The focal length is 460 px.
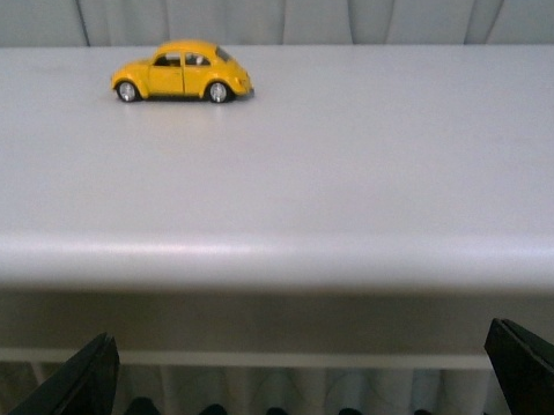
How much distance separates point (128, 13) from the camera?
596 mm

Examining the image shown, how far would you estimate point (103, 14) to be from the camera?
23.79 inches

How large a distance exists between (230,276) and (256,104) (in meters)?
0.242

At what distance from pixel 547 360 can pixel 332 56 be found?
22.88 inches

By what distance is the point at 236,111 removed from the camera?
403mm

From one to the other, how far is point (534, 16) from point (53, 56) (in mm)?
620

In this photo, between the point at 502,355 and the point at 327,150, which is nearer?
the point at 502,355

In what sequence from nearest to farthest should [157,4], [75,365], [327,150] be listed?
1. [75,365]
2. [327,150]
3. [157,4]

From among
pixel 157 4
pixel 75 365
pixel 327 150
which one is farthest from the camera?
pixel 157 4

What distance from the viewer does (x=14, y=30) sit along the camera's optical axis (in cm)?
60.0

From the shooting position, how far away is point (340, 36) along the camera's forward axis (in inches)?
24.13

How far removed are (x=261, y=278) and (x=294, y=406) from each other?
0.746 m

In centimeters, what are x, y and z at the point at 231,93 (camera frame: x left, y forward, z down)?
(4.1, 41.8, -10.3)

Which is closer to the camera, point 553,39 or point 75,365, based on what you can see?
point 75,365

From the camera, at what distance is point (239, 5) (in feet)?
1.937

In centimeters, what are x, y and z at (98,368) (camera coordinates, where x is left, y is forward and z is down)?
(3.5, 8.5, 3.1)

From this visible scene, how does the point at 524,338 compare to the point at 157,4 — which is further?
the point at 157,4

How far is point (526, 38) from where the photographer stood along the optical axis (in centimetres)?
61.9

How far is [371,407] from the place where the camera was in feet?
2.859

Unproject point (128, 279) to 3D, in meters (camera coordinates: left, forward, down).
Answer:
(0.070, 0.211, 0.034)

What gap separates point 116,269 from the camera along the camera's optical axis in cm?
21.1

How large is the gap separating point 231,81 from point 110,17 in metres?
0.291

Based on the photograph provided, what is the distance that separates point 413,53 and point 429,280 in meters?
0.493
